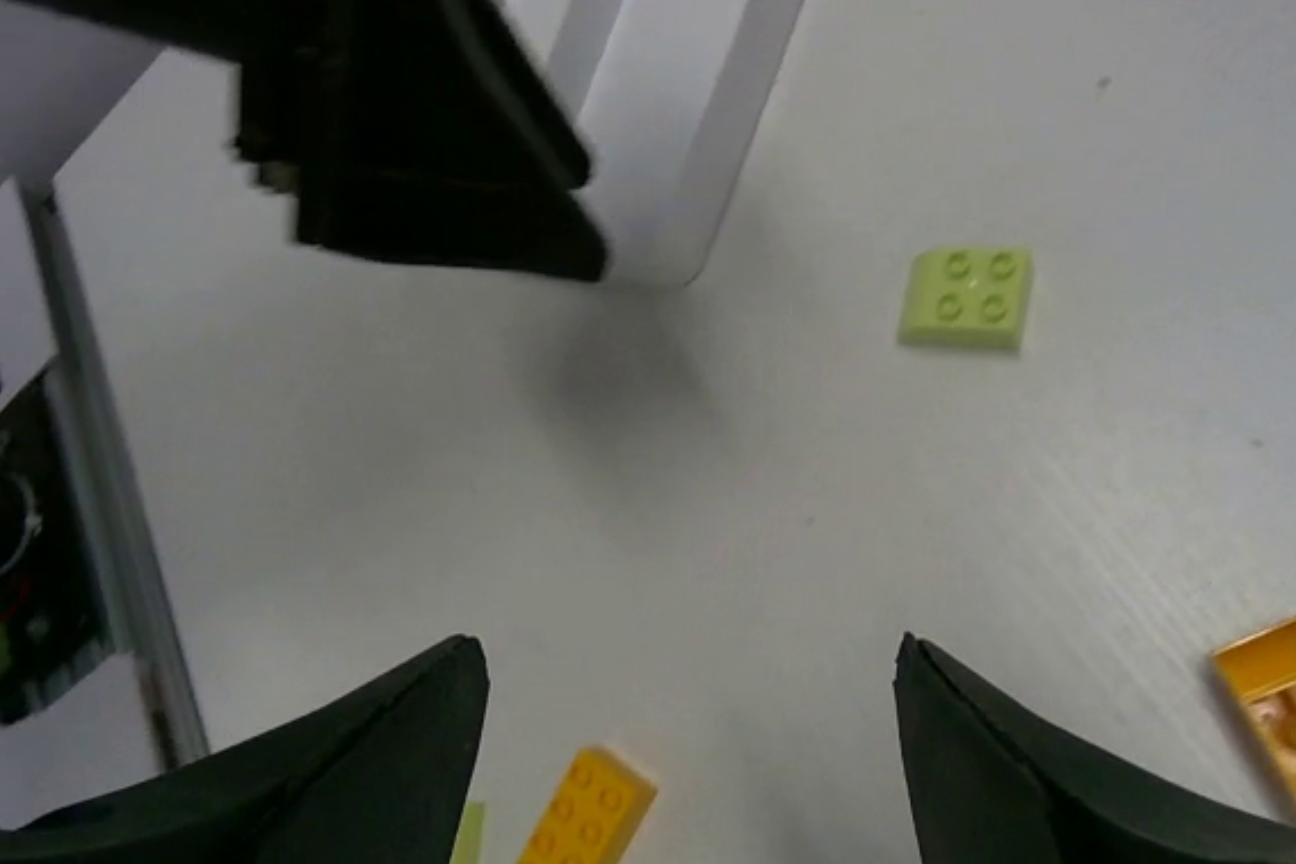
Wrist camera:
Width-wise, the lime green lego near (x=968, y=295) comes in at 0.045 m.
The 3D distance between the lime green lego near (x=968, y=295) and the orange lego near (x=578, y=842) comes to 0.257 m.
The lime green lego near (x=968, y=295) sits 0.326 m from the camera.
